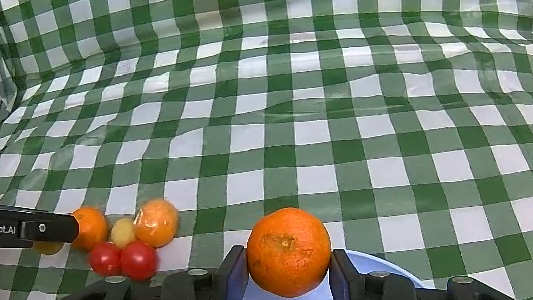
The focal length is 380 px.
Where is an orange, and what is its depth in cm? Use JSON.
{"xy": [288, 245], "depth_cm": 13.4}
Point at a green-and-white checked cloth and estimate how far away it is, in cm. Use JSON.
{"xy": [436, 43], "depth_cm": 43.0}
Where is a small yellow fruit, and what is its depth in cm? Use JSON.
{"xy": [123, 236], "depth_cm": 28.8}
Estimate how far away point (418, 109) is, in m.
0.364
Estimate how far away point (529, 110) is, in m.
0.349
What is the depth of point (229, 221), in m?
0.303
